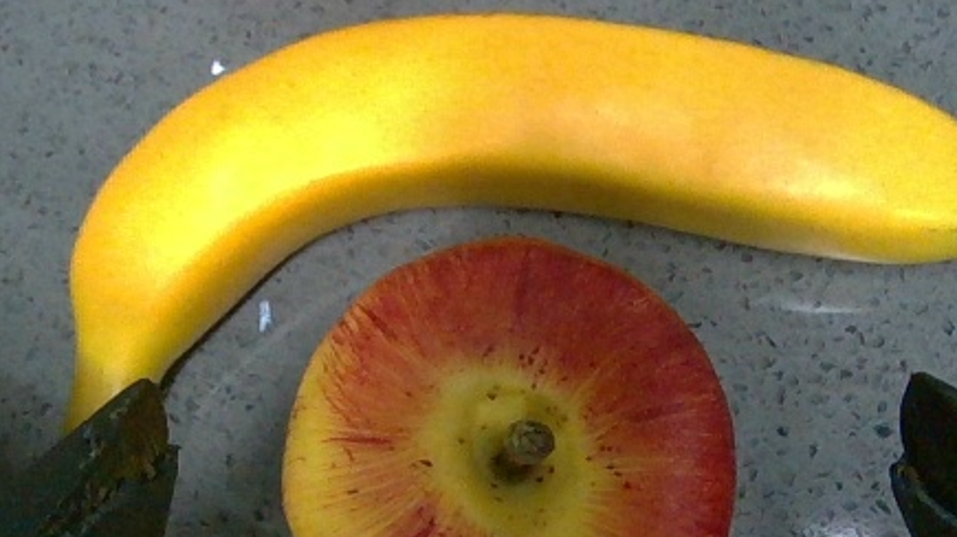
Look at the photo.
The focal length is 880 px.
**Can you tell how far the apple is from the camera? (Unit: centimeters) No need to be exact.**
12

**wrist camera: gripper needs up or down to point at the apple?**
down

